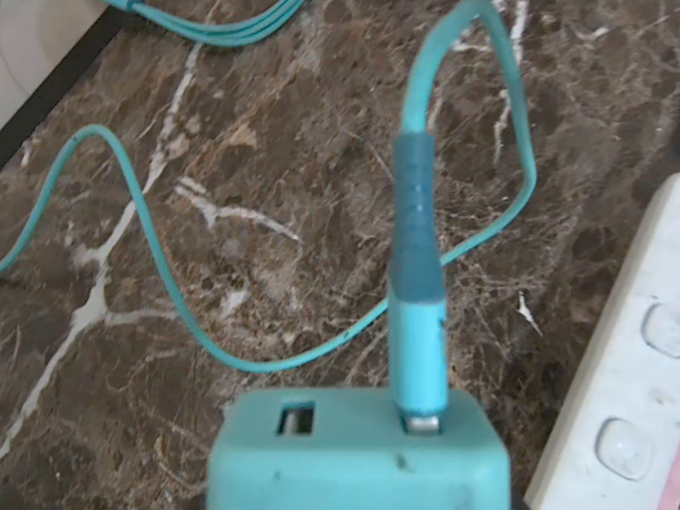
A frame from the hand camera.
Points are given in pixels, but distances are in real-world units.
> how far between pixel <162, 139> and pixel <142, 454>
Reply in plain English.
Somewhere around 14.1 centimeters.
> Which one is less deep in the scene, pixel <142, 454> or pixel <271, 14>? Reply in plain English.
Looks like pixel <142, 454>.
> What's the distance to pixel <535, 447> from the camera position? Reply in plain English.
Depth: 22.4 centimeters.
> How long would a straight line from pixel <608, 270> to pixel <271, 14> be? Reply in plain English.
approx 20.8 centimeters
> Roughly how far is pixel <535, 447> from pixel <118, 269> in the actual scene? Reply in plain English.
Just about 19.5 centimeters.
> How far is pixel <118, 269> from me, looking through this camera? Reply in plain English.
The depth is 27.6 centimeters.
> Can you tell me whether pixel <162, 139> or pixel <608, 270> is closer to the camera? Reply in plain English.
The nearer one is pixel <608, 270>.
